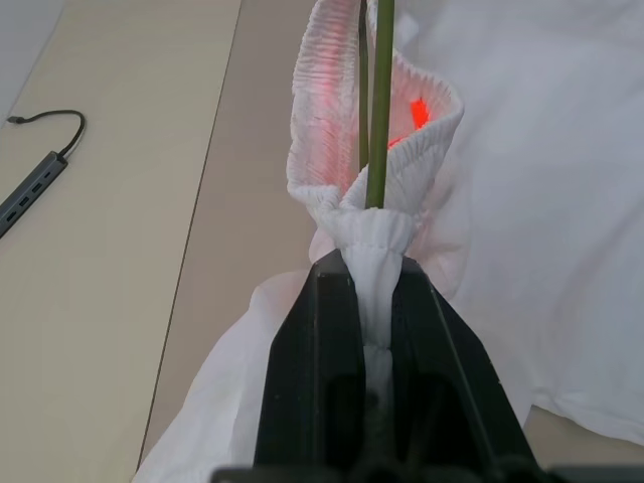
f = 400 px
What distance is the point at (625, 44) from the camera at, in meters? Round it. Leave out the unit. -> 0.24
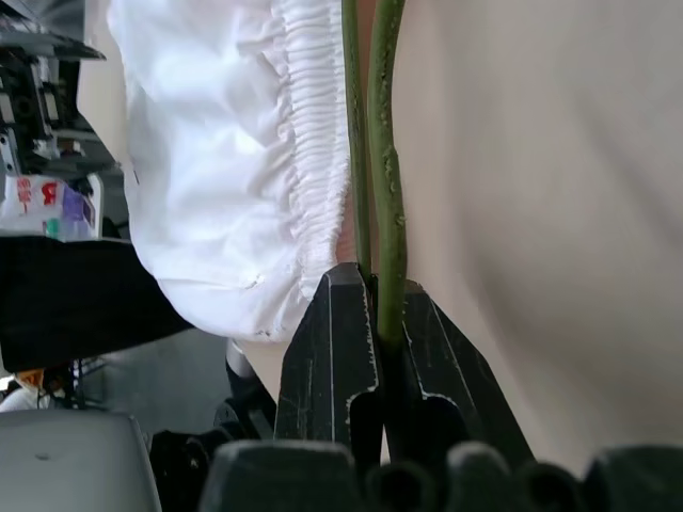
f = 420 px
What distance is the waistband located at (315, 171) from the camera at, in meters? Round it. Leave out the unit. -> 0.16
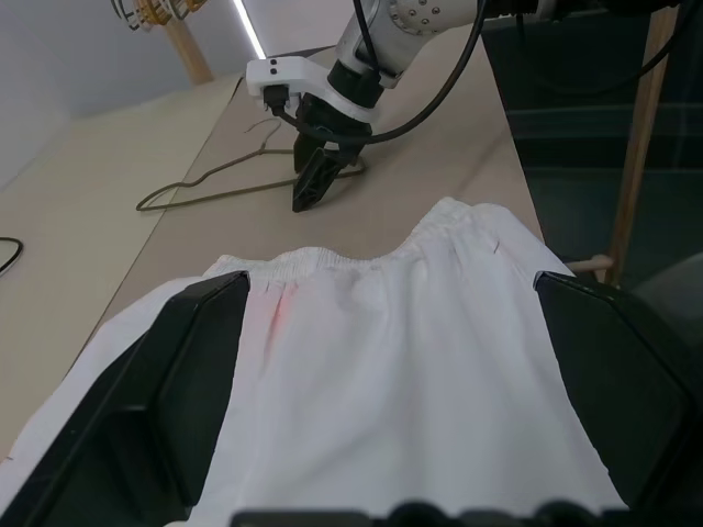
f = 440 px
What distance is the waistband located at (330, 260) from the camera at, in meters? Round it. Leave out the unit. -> 0.34
